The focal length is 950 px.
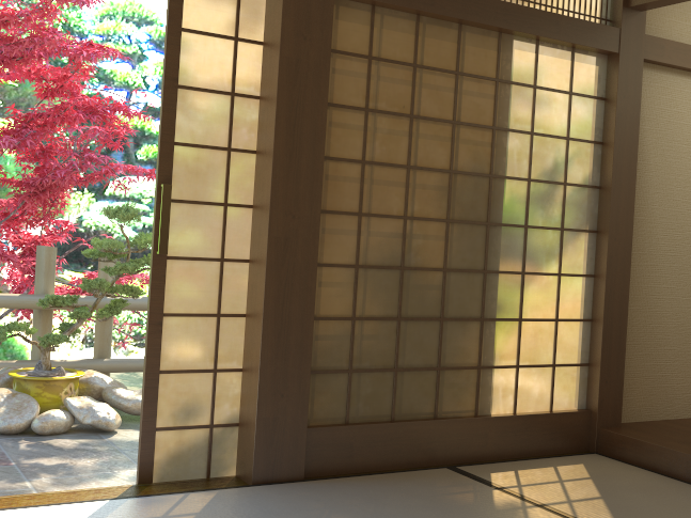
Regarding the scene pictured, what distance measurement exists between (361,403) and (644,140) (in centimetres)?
229

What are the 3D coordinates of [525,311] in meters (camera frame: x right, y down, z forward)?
(0.97, 0.28, 5.04)

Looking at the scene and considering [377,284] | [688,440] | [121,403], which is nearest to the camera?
[377,284]

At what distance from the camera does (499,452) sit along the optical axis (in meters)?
4.94

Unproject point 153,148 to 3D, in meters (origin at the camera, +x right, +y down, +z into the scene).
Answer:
(-2.07, -1.19, 10.38)

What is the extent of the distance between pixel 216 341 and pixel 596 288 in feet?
7.21

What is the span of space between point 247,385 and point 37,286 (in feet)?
8.94

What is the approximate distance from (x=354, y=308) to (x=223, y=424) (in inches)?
31.5

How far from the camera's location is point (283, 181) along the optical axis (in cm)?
422

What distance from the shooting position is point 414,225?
4675 millimetres

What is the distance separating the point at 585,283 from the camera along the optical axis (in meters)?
5.24

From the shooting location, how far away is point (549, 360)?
5.14 meters

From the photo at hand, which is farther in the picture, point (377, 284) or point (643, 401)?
point (643, 401)

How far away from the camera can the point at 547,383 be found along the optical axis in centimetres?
514

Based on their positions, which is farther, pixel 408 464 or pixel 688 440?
pixel 688 440

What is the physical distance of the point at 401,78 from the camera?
15.1ft

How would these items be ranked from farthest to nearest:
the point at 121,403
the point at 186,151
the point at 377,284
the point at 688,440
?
the point at 121,403, the point at 688,440, the point at 377,284, the point at 186,151

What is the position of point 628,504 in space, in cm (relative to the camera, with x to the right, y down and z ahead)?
(126, 109, 417)

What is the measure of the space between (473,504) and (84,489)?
1635mm

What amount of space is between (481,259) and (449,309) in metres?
0.32

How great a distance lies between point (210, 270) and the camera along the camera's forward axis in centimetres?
430

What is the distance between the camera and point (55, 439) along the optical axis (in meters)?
5.37
